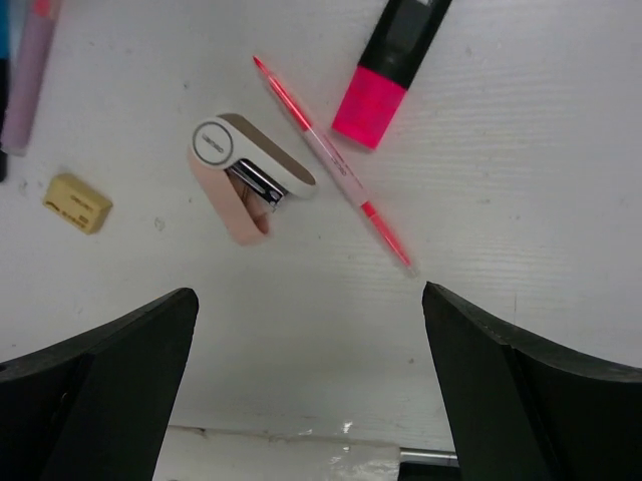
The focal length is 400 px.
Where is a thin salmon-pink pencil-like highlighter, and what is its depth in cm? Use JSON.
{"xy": [317, 140], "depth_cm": 21.1}
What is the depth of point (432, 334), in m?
0.139
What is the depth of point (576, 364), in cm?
7.3
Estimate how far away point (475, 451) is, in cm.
10.0
